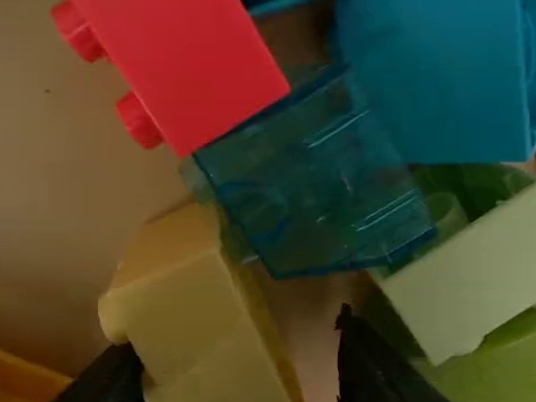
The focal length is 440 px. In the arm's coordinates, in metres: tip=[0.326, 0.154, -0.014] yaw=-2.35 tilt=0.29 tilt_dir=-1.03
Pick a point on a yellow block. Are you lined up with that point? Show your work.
Yellow block: at (207, 342)
Where the gripper would land: (248, 342)
Gap right in the picture: about -0.008 m
Gap up in the picture: about 0.014 m
Picture right, in the arm's axes = (cos(yaw), sin(yaw)) = (cos(-2.35), sin(-2.35)) = (-0.703, -0.711)
Picture up, in the arm's axes = (-sin(yaw), cos(yaw)) = (0.711, -0.703)
Move = gap right * picture right + gap up * picture up = -0.008 * (-0.703, -0.711) + 0.014 * (0.711, -0.703) = (0.016, -0.004) m
New position = tip + move = (0.326, 0.154) + (0.016, -0.004) = (0.342, 0.150) m
Distance to move = sqrt(0.016^2 + (-0.004)^2) = 0.016 m
Lined up (within 0.02 m)? 0.016 < 0.02, so yes
